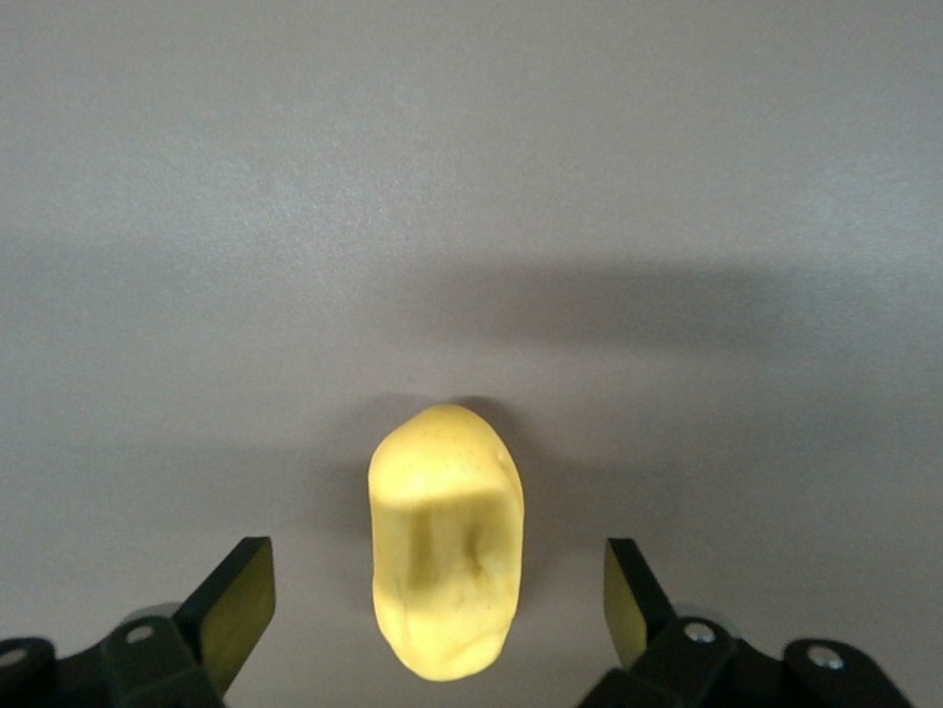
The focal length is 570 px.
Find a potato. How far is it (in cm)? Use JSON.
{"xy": [445, 549], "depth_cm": 17.0}
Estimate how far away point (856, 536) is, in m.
0.214
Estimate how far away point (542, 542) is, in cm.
21.9
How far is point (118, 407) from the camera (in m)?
0.219
